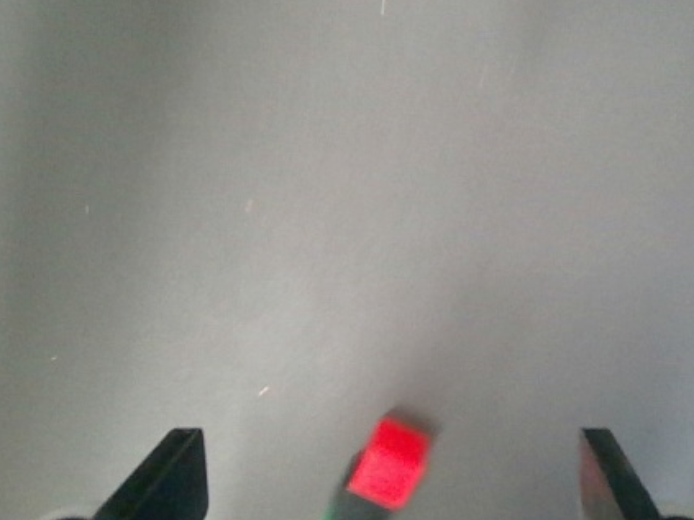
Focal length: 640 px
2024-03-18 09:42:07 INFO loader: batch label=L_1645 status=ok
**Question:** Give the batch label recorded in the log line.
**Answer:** L_1645

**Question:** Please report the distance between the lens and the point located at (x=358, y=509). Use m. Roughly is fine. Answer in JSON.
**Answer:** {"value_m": 0.46}

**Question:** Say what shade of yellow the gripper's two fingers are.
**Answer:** The gripper's fingers aren't yellow; they look black.

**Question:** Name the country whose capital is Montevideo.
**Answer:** Uruguay

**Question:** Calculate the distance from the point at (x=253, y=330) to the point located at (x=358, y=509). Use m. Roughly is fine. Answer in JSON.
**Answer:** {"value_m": 0.15}

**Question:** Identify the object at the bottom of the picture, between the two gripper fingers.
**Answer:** It is a red cube.

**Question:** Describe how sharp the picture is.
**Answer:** Soft and slightly blurry

